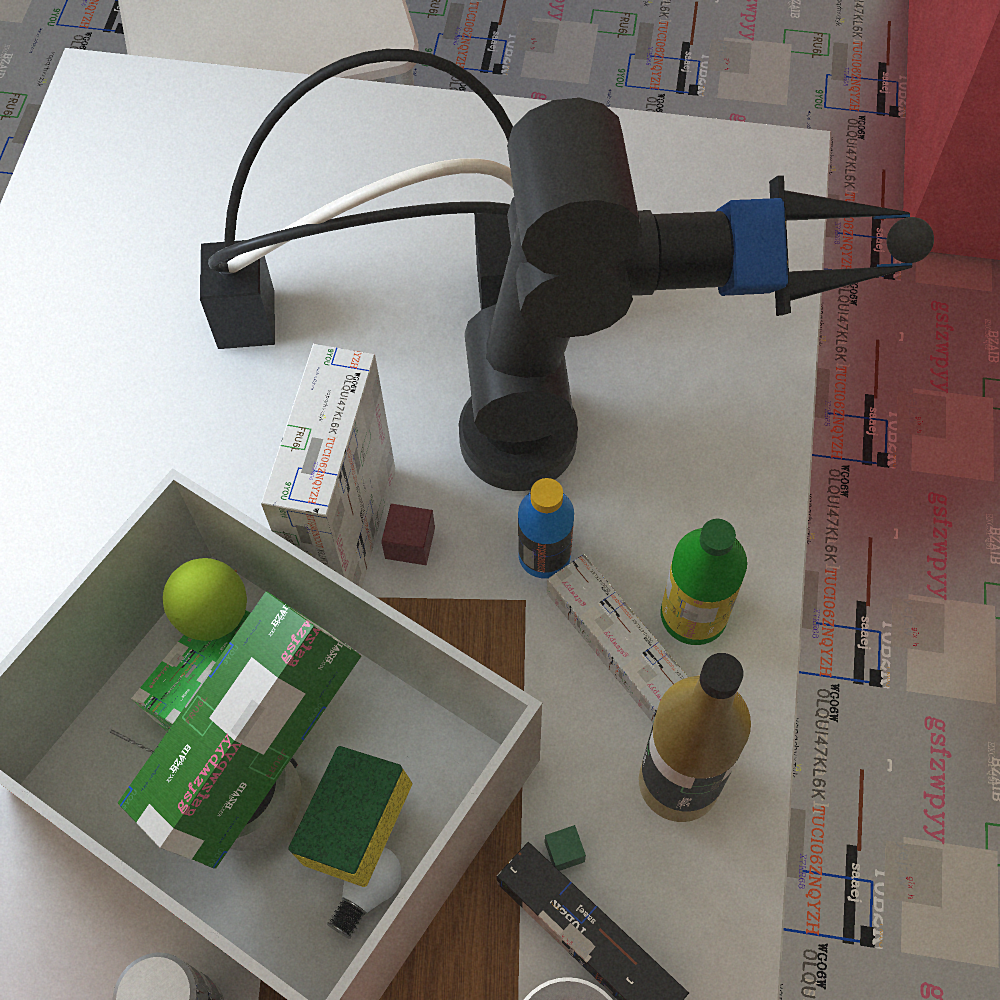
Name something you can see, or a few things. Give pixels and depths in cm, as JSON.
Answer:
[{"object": "block", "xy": [408, 534], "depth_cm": 131.2}]

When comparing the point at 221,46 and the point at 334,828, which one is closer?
the point at 334,828

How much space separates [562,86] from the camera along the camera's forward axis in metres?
2.617

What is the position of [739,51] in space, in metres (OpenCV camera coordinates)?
(0.478, -0.895, 2.652)

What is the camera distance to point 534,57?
8.705ft

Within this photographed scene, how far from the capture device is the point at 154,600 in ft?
4.228

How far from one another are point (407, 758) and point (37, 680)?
341mm

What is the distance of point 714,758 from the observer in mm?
1051

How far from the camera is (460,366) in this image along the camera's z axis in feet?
4.762

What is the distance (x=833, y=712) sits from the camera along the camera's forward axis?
203.1cm

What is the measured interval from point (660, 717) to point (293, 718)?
302 mm

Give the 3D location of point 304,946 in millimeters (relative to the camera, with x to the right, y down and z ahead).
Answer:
(-173, 395, 1175)

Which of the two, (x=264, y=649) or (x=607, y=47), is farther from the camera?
(x=607, y=47)

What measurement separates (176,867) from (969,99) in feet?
5.444

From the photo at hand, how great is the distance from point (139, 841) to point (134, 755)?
8.2 centimetres

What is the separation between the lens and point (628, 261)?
1.104 m

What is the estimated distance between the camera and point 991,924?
1886 mm

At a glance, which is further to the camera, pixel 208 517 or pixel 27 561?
pixel 27 561
